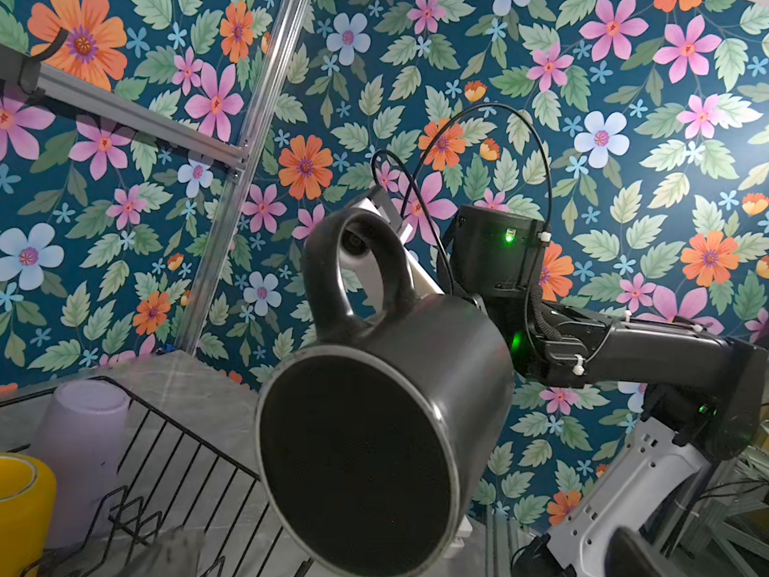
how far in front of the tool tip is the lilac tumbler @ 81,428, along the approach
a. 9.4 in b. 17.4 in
a

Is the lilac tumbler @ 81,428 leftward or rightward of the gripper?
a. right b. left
b

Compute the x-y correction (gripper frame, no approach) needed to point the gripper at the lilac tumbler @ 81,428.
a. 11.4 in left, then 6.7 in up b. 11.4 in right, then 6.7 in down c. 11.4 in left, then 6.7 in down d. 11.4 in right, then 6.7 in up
c

